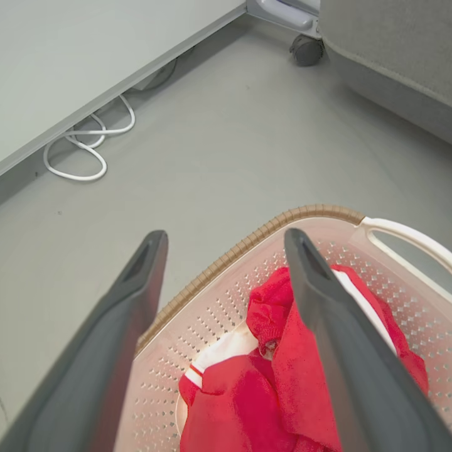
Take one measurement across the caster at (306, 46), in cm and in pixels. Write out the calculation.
Real size: about 5.6 cm
Endpoints: (306, 36), (306, 66)
Apparent size = 66 - 36 = 30 px
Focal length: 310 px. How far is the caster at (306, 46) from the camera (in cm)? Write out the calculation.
Distance from the camera = focal length * real size / apparent size = 310 * 5.6 / 30 = 57.9 cm
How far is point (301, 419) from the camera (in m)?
0.238
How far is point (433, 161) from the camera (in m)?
0.475
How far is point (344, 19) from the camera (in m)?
0.415
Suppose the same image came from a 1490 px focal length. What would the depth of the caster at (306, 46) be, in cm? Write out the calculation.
Distance from the camera = focal length * real size / apparent size = 1490 * 5.6 / 30 = 278.1 cm
